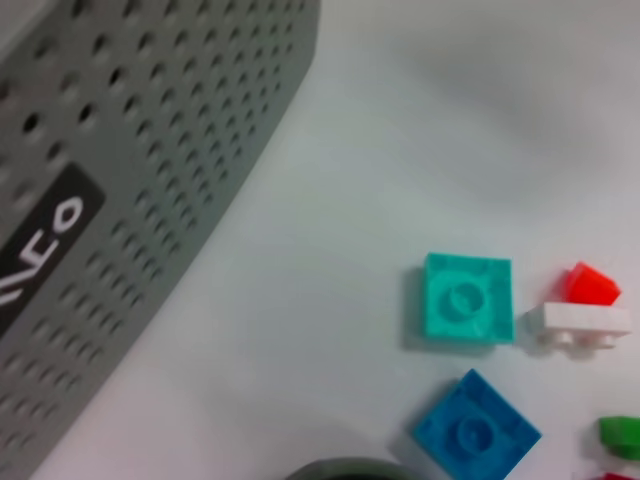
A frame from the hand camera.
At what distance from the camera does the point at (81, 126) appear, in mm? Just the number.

124

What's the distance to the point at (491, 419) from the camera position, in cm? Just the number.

21.5

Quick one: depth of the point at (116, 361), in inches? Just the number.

8.4

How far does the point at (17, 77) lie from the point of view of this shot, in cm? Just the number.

10.1

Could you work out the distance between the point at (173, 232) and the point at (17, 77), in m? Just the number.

0.098

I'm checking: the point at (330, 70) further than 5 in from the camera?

Yes.

